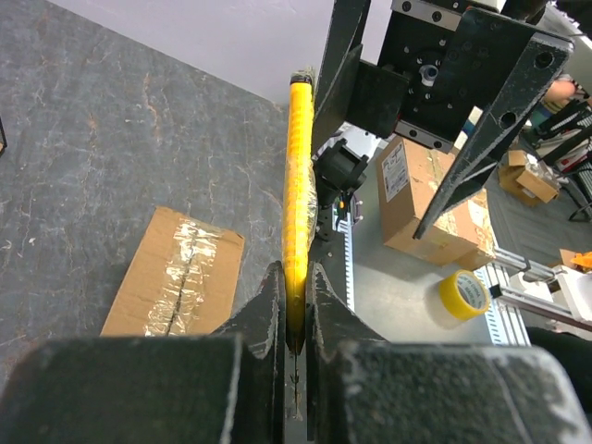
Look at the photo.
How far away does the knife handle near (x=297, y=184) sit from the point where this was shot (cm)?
13.7 centimeters
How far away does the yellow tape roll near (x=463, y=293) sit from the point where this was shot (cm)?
73.2 centimeters
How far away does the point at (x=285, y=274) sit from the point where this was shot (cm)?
12.5 centimeters
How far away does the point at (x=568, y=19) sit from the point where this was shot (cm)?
87.5 centimeters
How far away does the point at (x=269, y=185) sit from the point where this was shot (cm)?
70.3 centimeters
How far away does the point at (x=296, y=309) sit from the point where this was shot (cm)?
9.6 centimeters
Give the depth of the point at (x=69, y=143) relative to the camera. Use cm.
55.8 centimeters
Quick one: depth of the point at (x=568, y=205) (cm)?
373.2 centimeters
